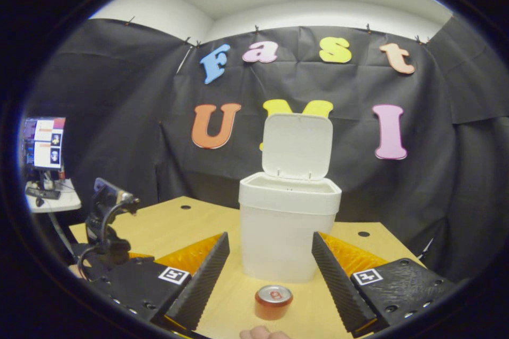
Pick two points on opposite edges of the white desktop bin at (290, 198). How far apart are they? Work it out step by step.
Physical size ~ 18.4 cm
Edges: (239, 193), (339, 202)
Size in the image = sqrt((339 - 239)**2 + (202 - 193)**2) = 100 px
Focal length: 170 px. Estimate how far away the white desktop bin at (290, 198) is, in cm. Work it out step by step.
Depth = focal length * physical size / size in the image = 170 * 18.4 / 100 = 31.3 cm
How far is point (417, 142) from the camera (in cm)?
60.6
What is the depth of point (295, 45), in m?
0.830
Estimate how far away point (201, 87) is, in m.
0.960
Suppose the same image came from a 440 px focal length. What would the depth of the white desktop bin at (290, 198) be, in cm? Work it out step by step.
Depth = focal length * physical size / size in the image = 440 * 18.4 / 100 = 81.0 cm
